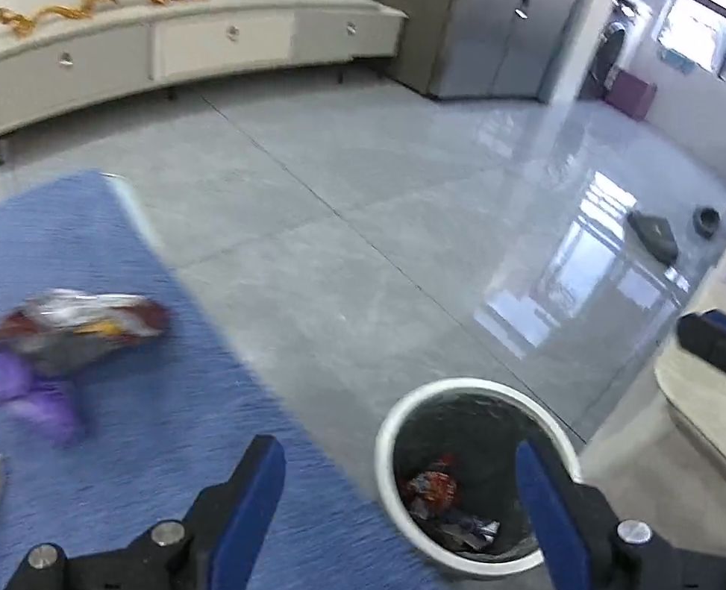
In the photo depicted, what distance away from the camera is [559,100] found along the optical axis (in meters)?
2.549

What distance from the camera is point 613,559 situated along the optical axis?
63 mm

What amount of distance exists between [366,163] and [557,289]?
719 mm

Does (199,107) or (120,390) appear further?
(199,107)

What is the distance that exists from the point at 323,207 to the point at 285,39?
94.0 cm

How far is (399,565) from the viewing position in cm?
20.2

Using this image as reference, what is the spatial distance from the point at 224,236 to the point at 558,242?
98.3 centimetres

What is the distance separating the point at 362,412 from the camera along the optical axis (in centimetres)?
79.8

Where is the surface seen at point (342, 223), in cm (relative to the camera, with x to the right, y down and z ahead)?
(-5.4, -18.7, 118.7)

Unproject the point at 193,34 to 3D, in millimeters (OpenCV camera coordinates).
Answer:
(-631, -949, 1392)

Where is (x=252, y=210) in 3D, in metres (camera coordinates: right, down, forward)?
(-0.291, -0.222, 1.166)

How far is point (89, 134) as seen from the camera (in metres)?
1.355

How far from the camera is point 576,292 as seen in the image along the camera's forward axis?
1168 millimetres

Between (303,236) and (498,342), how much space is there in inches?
21.03

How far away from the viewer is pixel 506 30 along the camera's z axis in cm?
192.8

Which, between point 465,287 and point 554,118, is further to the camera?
point 554,118

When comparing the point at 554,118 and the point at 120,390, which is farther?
the point at 554,118

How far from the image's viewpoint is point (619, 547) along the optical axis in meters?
0.063

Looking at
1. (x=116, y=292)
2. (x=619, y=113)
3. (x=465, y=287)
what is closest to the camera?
(x=116, y=292)

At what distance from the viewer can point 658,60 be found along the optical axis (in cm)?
280.3

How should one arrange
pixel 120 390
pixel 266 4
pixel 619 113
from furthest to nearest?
pixel 619 113
pixel 266 4
pixel 120 390

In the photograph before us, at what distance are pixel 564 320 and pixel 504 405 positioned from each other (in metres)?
0.625

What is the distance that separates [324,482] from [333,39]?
198.3 centimetres
